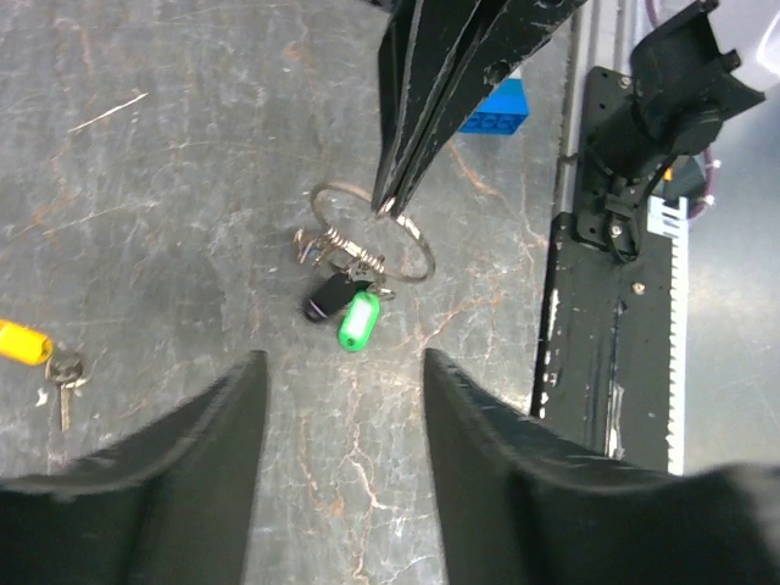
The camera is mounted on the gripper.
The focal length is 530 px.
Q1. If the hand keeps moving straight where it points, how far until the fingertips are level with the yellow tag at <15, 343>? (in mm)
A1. 122

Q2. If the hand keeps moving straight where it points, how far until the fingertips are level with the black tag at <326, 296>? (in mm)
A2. 171

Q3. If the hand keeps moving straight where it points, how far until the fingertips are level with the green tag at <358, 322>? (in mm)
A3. 151

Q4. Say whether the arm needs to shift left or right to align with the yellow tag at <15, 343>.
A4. left

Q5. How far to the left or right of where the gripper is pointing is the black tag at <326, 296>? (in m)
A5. left by 0.015

